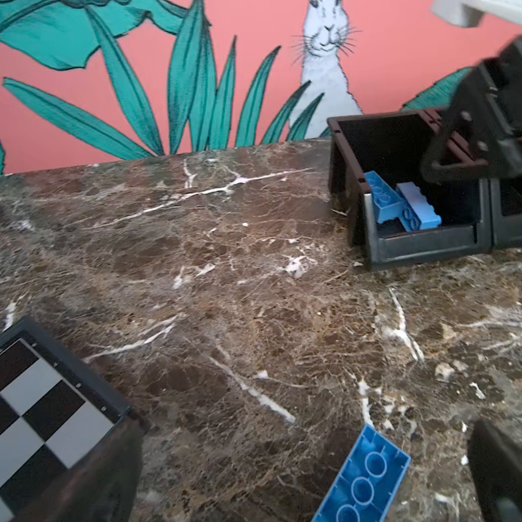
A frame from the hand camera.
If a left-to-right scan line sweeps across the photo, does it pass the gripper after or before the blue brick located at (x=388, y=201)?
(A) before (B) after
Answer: A
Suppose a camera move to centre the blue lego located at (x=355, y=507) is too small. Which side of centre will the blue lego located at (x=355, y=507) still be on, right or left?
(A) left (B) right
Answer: B
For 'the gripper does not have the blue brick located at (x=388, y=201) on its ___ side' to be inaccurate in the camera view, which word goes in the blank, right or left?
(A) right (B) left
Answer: A
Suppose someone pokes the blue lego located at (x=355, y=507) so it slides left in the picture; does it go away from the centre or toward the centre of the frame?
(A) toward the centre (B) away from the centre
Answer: A
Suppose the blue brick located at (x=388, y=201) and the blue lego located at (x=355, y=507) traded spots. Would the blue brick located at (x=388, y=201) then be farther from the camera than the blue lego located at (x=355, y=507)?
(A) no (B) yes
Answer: A
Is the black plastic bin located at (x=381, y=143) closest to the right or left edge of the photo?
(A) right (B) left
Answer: A
